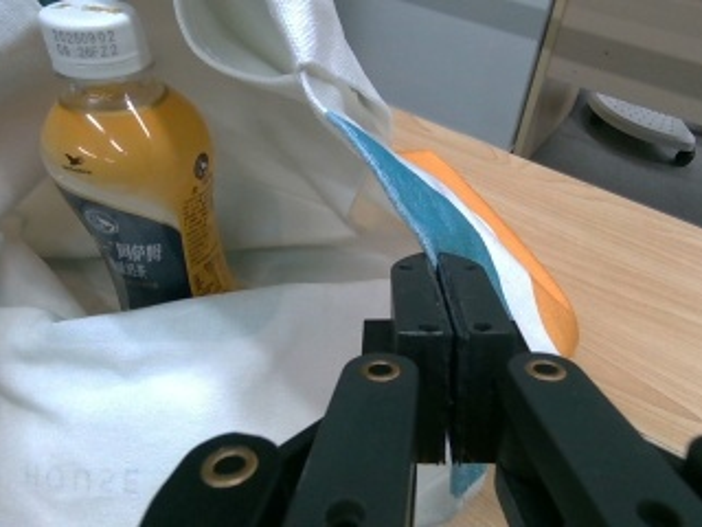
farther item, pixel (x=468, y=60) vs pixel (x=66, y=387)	pixel (x=468, y=60)
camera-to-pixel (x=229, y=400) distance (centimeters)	19.2
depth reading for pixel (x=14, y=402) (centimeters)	20.6
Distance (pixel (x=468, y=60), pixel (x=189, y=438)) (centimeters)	139.0
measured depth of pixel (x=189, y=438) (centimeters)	18.9
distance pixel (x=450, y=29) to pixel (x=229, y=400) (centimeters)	138.8
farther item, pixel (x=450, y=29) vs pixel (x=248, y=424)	pixel (x=450, y=29)
